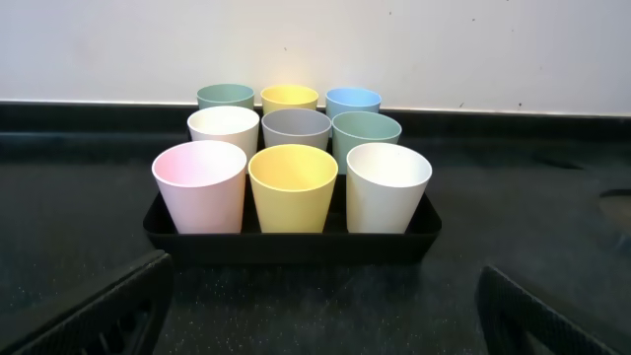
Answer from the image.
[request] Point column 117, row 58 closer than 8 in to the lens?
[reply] no
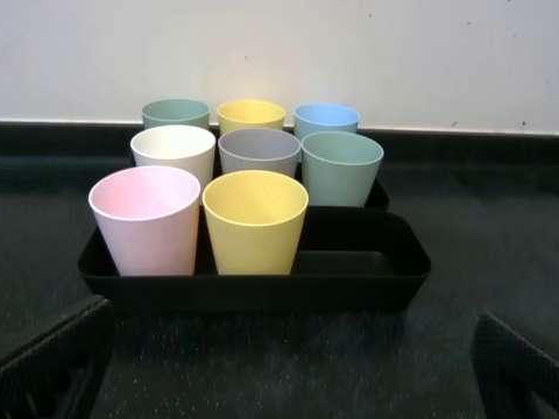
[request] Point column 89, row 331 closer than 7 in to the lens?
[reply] yes
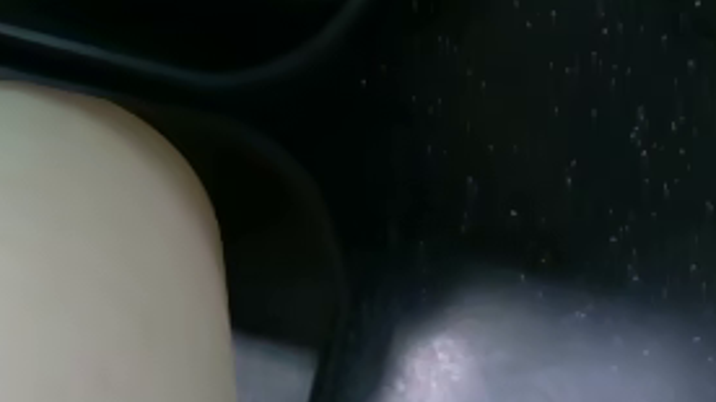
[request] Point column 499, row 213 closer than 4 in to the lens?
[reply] no
